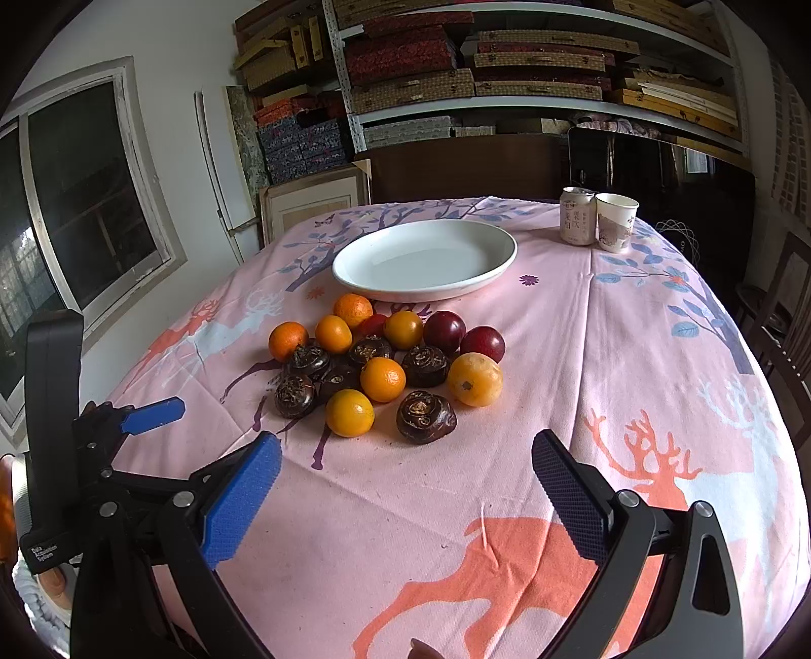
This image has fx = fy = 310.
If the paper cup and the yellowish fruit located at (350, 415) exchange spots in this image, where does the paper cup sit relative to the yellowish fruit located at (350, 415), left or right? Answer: left
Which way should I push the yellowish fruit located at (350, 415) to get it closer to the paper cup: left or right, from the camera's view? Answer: right
